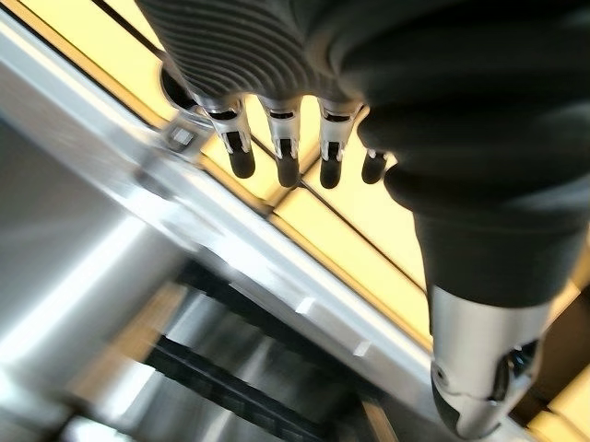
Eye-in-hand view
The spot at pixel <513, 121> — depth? 4.6cm
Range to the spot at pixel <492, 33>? 4.1cm
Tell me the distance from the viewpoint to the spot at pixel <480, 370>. 7.9cm
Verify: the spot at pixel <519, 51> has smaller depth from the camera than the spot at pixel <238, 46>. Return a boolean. true
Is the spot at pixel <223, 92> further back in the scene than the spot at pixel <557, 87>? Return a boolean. true
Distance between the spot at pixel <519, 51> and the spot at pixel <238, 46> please 6.0cm
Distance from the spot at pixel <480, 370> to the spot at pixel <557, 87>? 7.0cm
